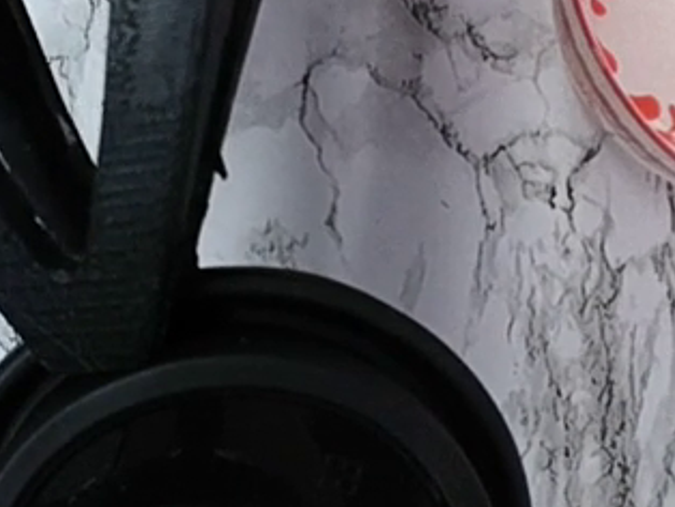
Q: Judging by depth only, is the spot at pixel (x=557, y=273) nearer to the viewer than the lid at (x=409, y=471)?
A: No.
Q: Judging by depth only, is the spot at pixel (x=67, y=256) nearer to the viewer than the spot at pixel (x=216, y=196)?
A: Yes.
Q: Judging by depth only, is the spot at pixel (x=360, y=41) nearer to the viewer than the spot at pixel (x=136, y=447)?
A: No.
Q: What is the distance between the camera and the spot at pixel (x=360, y=181)? (in cm)
A: ~22.0 cm.
Q: Depth estimate for the spot at pixel (x=607, y=177), please. (in cm)
A: ~23.5 cm.
